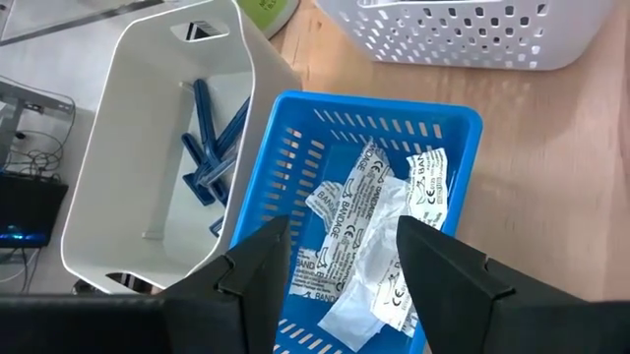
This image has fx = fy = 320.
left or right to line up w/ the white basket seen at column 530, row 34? right
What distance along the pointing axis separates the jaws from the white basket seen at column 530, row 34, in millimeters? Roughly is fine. 57 millimetres
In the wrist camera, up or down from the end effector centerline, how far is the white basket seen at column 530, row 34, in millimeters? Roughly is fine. 68 millimetres up
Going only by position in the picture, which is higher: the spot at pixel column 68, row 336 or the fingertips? the fingertips
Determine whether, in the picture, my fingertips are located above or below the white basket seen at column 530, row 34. below
